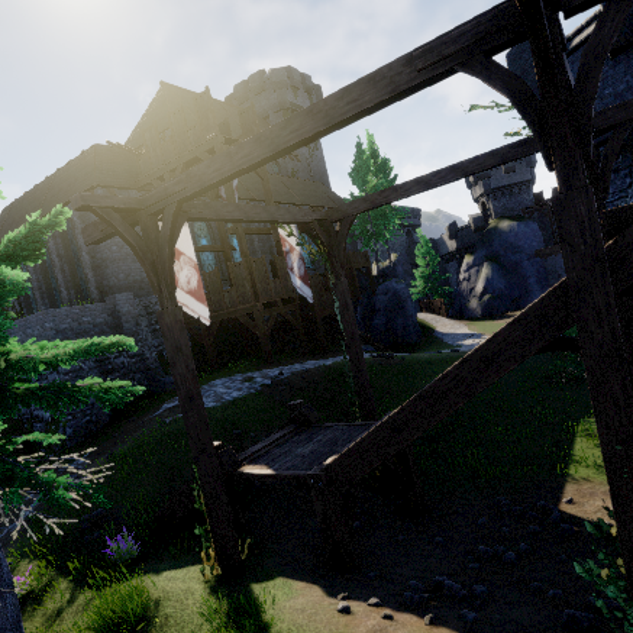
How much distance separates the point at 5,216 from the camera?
32016 millimetres

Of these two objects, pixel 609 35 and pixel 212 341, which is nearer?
pixel 609 35

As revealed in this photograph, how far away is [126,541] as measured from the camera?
947 centimetres

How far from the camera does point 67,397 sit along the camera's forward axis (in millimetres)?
6488

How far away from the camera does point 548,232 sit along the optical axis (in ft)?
185

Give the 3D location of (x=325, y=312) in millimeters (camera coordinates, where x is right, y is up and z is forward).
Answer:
(491, 222, 26659)

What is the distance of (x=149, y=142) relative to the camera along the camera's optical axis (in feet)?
80.2

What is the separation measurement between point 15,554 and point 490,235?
177 feet

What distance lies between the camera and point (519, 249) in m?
51.9

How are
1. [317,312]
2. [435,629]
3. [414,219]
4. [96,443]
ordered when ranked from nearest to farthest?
[435,629] < [96,443] < [317,312] < [414,219]

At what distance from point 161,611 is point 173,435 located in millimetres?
8152

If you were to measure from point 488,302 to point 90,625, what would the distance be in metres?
49.5

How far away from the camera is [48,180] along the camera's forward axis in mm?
29200

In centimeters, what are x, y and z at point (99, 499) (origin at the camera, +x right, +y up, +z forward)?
(-298, -250, 627)

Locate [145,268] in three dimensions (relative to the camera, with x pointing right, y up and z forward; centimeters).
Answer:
(-280, 77, 762)

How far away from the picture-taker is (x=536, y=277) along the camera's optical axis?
50811 mm

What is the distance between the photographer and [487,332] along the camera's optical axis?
39.4m

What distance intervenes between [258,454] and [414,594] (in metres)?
4.74

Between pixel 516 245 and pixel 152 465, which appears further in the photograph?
pixel 516 245

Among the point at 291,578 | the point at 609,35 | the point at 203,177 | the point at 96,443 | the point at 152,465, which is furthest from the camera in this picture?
the point at 96,443

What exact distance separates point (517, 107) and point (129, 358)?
21.2 m

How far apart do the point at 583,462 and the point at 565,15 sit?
433 inches

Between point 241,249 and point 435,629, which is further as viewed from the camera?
point 241,249
